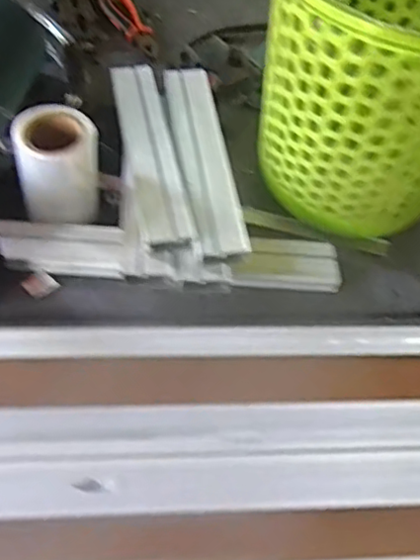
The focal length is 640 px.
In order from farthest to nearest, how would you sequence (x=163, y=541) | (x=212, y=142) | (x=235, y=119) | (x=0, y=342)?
(x=235, y=119) → (x=212, y=142) → (x=0, y=342) → (x=163, y=541)

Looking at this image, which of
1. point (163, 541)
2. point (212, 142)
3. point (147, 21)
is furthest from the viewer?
point (147, 21)

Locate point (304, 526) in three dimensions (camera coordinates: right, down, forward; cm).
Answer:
(6.8, 17.7, 46.3)

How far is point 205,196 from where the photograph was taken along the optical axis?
590 millimetres

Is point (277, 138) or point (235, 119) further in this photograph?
point (235, 119)

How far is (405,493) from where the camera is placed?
0.484m

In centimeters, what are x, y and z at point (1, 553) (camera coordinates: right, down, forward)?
(-14.0, 18.3, 42.0)

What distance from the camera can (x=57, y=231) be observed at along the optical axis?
23.13 inches

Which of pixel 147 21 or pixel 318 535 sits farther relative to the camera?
pixel 147 21

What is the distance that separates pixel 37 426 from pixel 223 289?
0.200 metres

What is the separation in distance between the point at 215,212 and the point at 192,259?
0.052m

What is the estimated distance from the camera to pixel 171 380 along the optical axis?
0.532m

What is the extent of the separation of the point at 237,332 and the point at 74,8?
53.3cm

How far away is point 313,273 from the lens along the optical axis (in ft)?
1.959

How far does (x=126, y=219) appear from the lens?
0.595m

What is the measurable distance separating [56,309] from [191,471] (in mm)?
190

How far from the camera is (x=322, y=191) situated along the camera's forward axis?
59.9 cm

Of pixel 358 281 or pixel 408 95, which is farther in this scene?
pixel 358 281

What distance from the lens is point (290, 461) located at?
0.485 m

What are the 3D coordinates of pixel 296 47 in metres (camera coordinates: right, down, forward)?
(0.068, -0.184, 0.507)

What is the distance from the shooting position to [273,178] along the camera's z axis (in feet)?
2.069

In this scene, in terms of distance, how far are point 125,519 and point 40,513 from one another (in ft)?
0.195

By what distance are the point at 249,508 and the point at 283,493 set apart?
0.090ft
